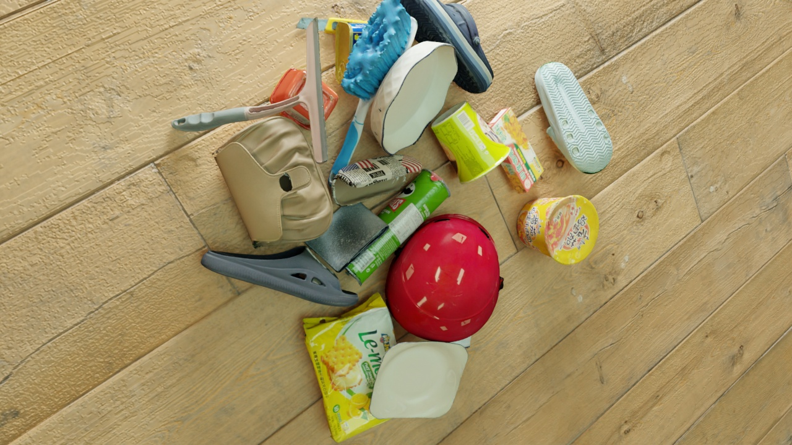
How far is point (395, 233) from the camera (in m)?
0.977
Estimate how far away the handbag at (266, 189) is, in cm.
90.0
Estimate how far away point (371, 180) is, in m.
0.932
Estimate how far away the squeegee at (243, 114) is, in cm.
85.0
